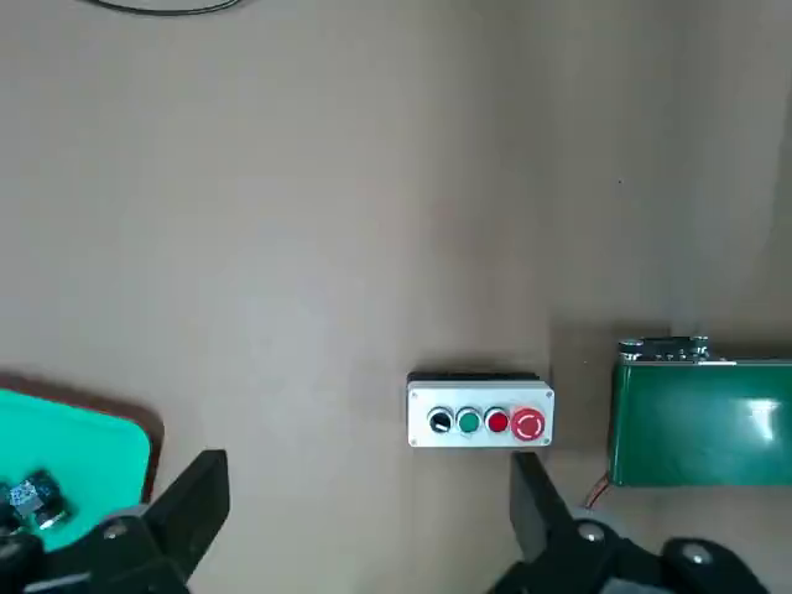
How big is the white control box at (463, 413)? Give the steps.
Physical span: about 16.9 cm
Edge pixels: (407, 413), (552, 413)
Span in pixels = 552 - 407 = 145 px
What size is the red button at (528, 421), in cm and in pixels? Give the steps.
Physical span: about 3.7 cm
Edge pixels: (524, 439), (532, 408)
Span in pixels = sqrt((532 - 524)^2 + (439 - 408)^2) = 32 px
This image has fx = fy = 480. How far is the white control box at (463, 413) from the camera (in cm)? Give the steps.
Distance from the camera = focal length * physical span / span in pixels = 480 * 16.9 / 145 = 55.9 cm
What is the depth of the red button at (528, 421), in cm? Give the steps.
Distance from the camera = focal length * physical span / span in pixels = 480 * 3.7 / 32 = 55.5 cm
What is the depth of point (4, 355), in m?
0.611
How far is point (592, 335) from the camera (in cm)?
61.7
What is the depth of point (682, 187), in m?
0.590
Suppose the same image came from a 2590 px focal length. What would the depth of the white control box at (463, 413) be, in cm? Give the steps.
Distance from the camera = focal length * physical span / span in pixels = 2590 * 16.9 / 145 = 301.9 cm
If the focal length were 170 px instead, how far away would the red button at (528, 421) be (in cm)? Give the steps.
Distance from the camera = focal length * physical span / span in pixels = 170 * 3.7 / 32 = 19.7 cm
